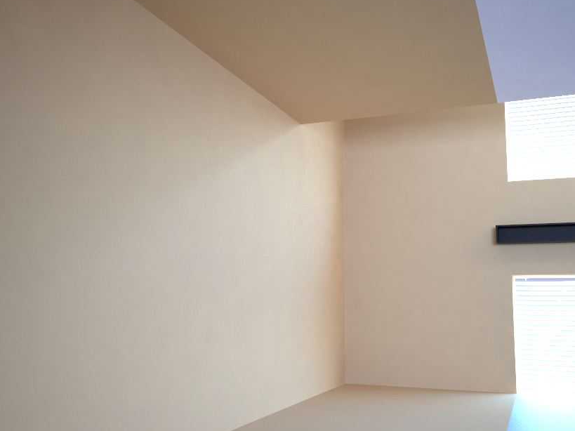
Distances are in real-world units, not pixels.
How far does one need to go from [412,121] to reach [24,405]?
6328mm

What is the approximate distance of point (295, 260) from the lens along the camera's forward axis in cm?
664

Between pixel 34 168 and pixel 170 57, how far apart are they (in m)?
1.64

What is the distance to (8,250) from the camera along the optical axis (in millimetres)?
3035

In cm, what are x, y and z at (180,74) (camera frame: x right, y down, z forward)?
(-79, -105, 463)

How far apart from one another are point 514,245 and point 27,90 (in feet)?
19.9

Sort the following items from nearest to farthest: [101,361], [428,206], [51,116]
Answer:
1. [51,116]
2. [101,361]
3. [428,206]

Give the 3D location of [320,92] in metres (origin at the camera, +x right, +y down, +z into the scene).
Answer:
(0.31, -1.17, 5.92)

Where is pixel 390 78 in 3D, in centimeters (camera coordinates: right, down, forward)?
(91, -122, 554)

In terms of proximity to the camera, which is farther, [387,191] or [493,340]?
[387,191]

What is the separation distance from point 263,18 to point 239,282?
2.21 metres

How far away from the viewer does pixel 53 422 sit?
3257mm

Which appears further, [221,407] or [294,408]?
[294,408]

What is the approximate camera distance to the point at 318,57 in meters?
5.07

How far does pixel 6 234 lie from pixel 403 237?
5.81m

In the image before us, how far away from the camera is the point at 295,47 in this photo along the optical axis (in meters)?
4.87

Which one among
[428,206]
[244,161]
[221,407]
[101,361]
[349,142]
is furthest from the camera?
[349,142]

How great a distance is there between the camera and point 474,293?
7.66 metres

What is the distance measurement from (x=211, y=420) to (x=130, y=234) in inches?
68.8

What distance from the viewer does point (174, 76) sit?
455 centimetres

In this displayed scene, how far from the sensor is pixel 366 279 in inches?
322

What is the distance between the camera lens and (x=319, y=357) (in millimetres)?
7203

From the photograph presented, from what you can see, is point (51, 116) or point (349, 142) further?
point (349, 142)
